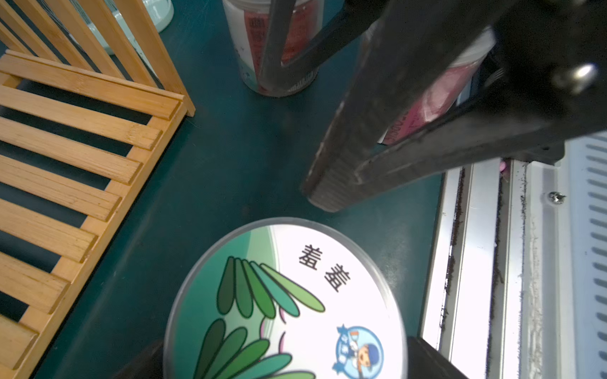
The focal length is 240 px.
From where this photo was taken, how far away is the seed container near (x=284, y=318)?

Looks like 7.1 centimetres.

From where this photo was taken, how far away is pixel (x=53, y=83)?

Looks like 21.9 centimetres.

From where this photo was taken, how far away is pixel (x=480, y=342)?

Looks like 15.5 centimetres.

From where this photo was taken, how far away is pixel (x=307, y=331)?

Looks like 7.0 centimetres.

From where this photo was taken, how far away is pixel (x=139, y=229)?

Looks like 17.7 centimetres.

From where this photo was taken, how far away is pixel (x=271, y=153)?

Looks like 20.9 centimetres.

